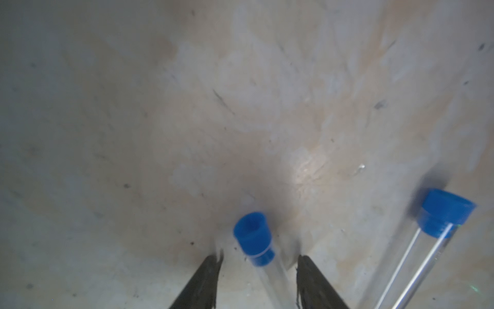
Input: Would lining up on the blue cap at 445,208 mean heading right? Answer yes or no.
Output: Yes
